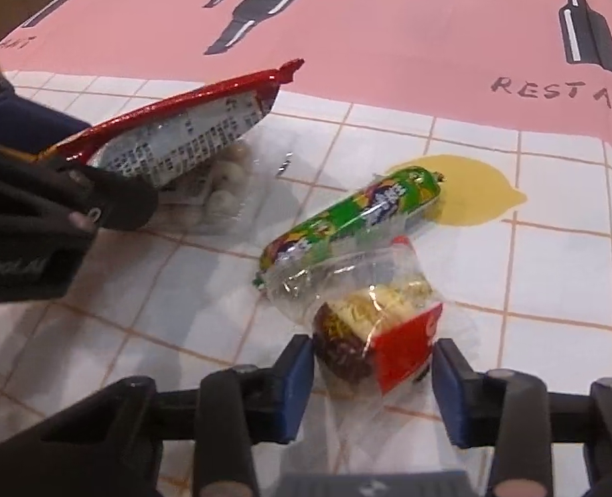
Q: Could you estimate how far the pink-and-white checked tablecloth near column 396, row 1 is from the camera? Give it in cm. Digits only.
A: 36.6
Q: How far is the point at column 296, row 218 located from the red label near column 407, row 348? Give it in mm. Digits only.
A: 108
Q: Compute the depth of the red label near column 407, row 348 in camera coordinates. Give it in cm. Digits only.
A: 13.5
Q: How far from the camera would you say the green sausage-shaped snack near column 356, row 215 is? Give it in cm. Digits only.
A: 19.7
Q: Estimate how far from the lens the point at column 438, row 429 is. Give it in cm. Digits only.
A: 16.3
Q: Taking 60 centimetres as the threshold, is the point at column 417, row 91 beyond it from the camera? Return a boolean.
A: False
